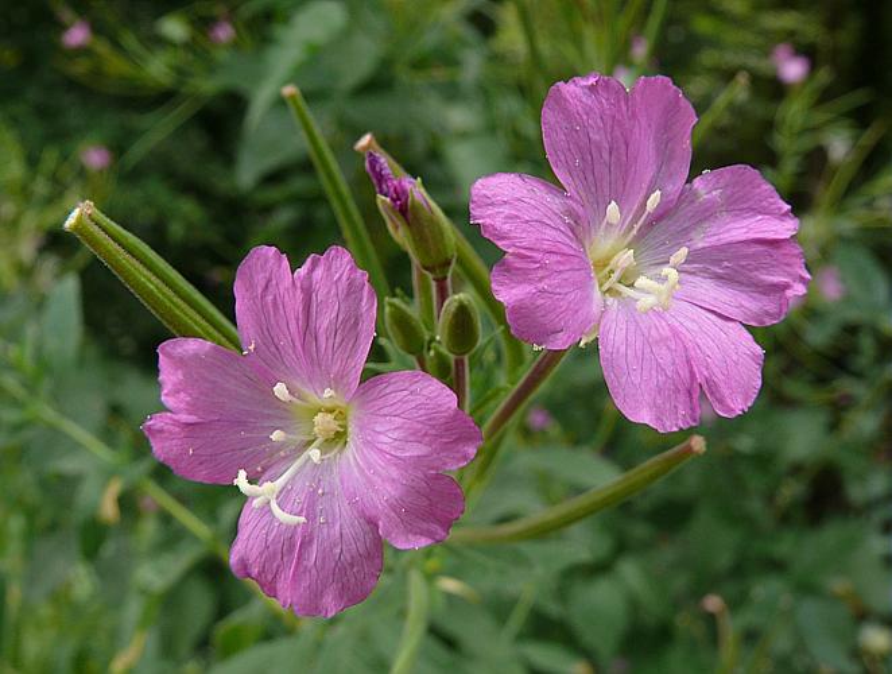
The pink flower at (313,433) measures 1.2 inches across.
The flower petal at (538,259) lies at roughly 4.5 inches from the camera.
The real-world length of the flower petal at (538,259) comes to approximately 0.6 inches.
